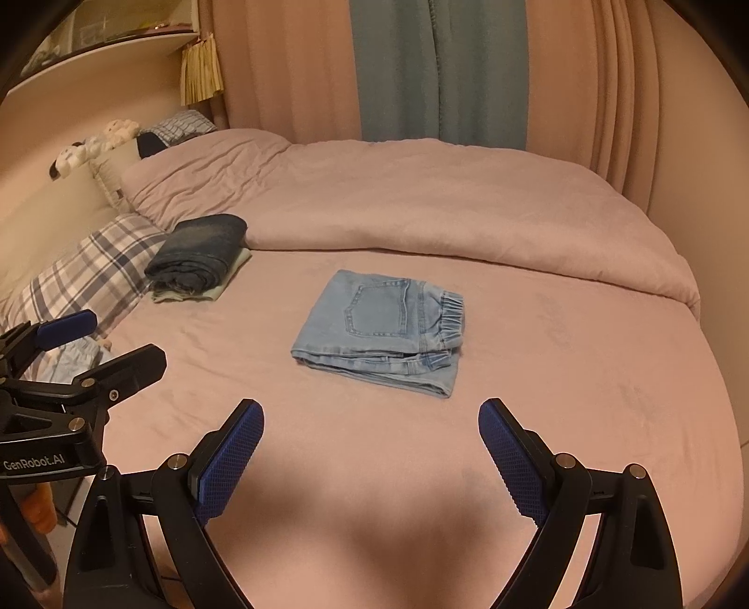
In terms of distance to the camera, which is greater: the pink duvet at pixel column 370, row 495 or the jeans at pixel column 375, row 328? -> the jeans
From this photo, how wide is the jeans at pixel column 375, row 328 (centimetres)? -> 22.2 centimetres
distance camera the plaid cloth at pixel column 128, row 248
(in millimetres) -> 556 millimetres
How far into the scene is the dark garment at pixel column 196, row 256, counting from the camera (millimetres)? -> 508 millimetres
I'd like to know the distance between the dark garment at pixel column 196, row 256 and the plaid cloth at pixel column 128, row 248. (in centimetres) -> 30.6 centimetres
